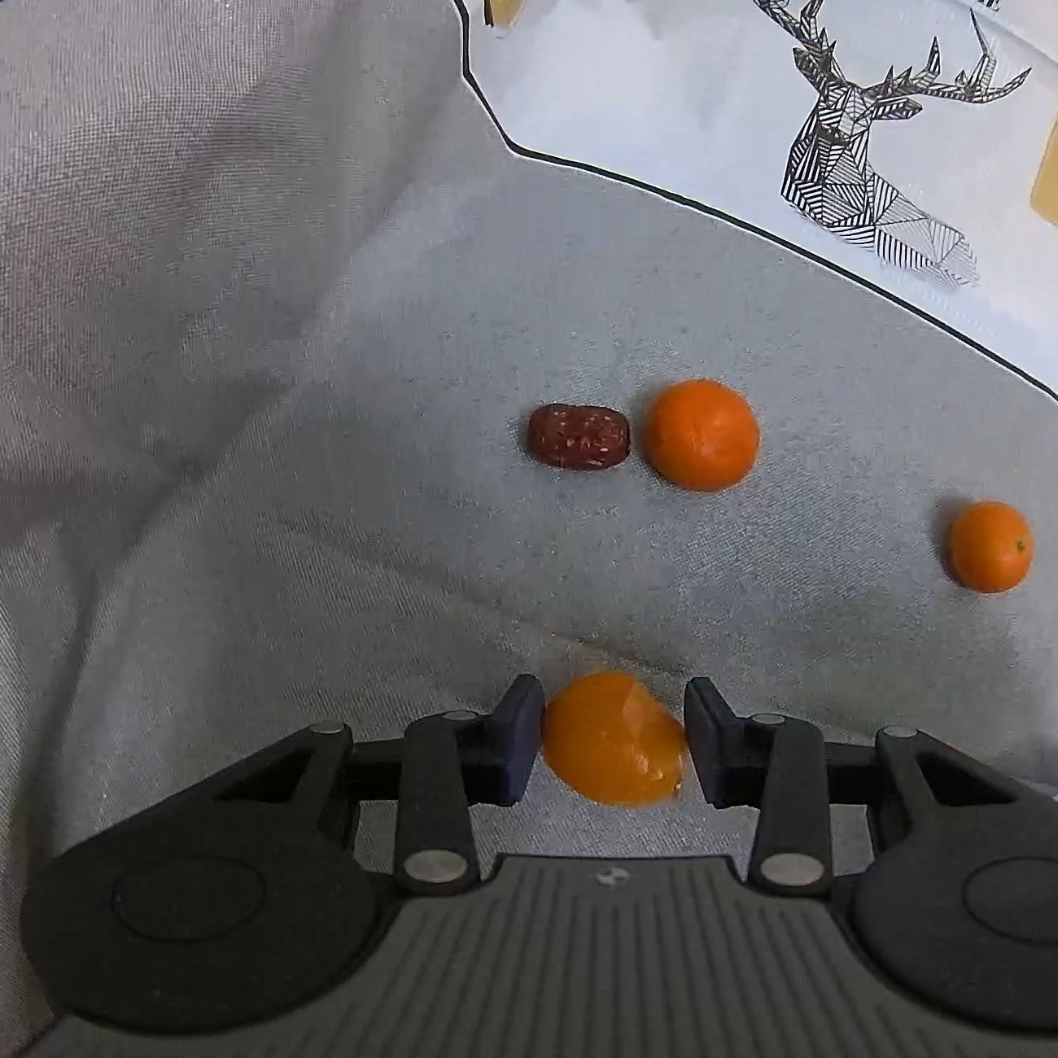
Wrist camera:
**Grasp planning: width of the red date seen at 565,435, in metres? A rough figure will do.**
approximately 0.02 metres

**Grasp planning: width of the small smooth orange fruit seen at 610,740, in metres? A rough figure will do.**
approximately 0.04 metres

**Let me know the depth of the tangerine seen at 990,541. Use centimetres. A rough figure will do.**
approximately 21 centimetres

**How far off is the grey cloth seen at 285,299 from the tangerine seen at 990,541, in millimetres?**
approximately 280 millimetres

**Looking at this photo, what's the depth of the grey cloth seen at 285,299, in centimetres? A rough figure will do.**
approximately 18 centimetres

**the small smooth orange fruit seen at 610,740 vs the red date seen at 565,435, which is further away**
the red date

